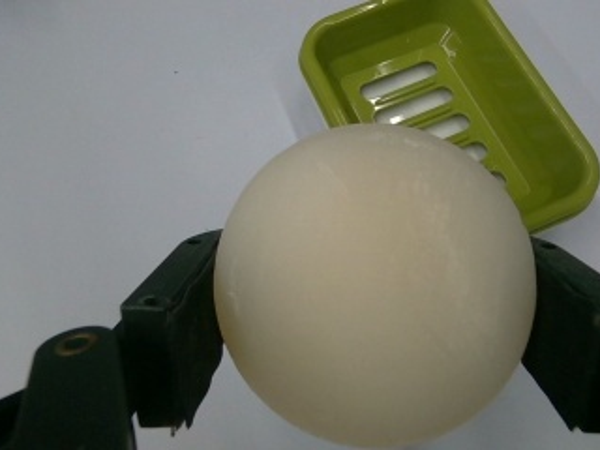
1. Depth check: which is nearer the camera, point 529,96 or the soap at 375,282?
the soap at 375,282
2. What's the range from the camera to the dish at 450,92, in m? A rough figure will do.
0.21 meters
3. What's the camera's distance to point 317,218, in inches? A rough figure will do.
3 inches
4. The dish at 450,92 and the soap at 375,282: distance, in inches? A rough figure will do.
7 inches
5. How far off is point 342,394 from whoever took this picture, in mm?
68 millimeters
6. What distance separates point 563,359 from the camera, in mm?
71 millimeters
